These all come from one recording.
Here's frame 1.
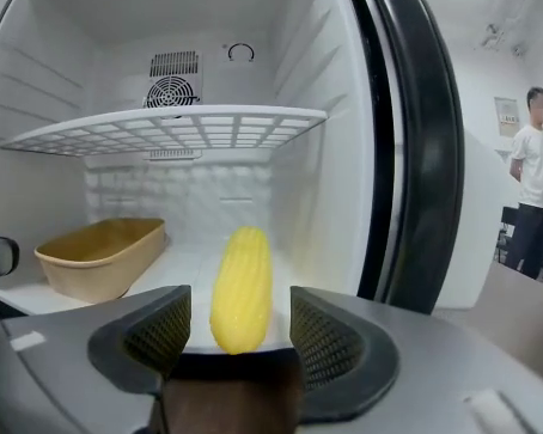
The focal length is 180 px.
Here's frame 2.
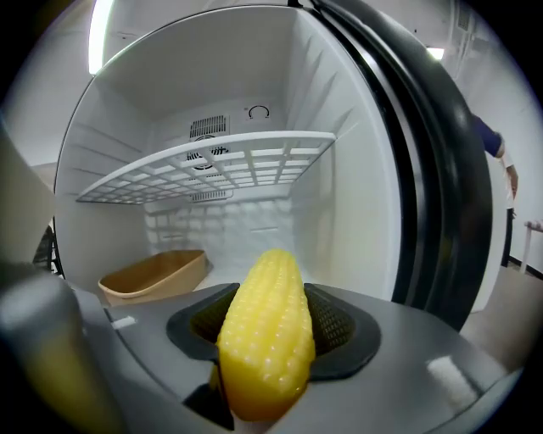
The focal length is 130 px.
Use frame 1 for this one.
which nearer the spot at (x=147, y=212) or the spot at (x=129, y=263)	the spot at (x=129, y=263)
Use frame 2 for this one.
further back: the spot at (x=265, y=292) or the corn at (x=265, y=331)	the spot at (x=265, y=292)
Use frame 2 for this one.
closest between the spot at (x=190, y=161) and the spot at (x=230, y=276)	the spot at (x=190, y=161)
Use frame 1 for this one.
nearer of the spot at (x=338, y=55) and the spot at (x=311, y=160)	the spot at (x=338, y=55)
